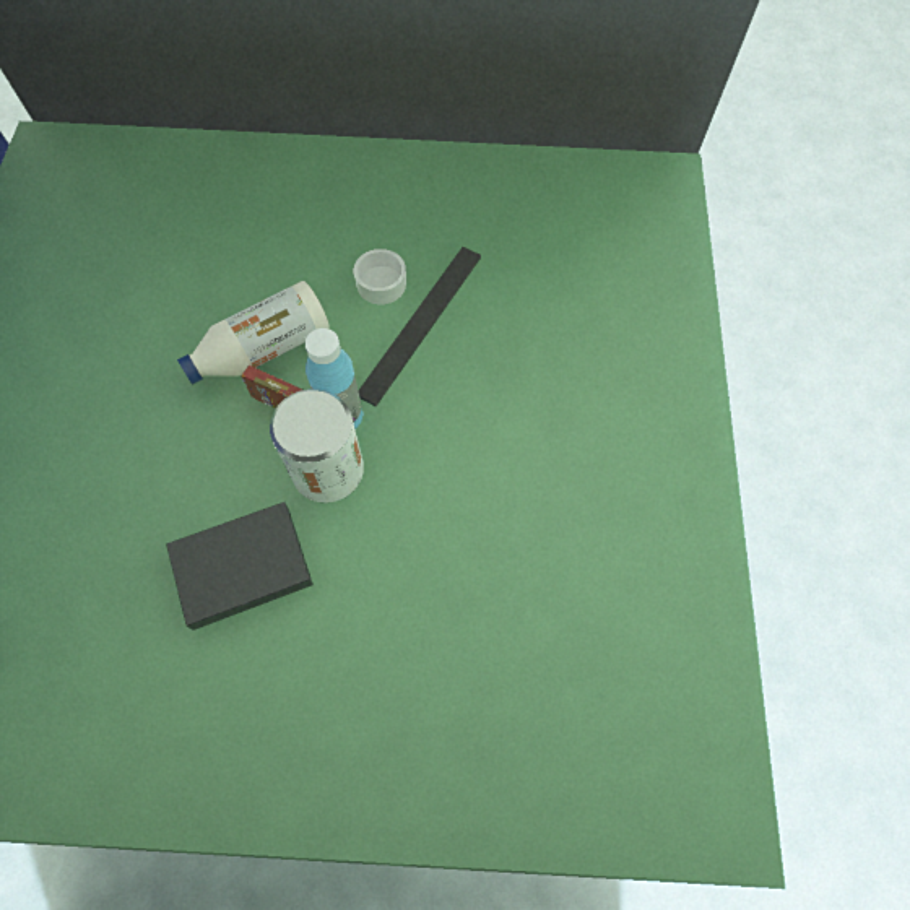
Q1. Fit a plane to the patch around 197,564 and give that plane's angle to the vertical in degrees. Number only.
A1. 90

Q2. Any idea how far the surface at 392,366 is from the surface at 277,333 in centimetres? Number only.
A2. 12.7

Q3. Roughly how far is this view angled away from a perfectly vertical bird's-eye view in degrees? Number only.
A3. 24

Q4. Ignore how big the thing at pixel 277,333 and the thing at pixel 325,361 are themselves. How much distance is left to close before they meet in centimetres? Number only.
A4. 6.7

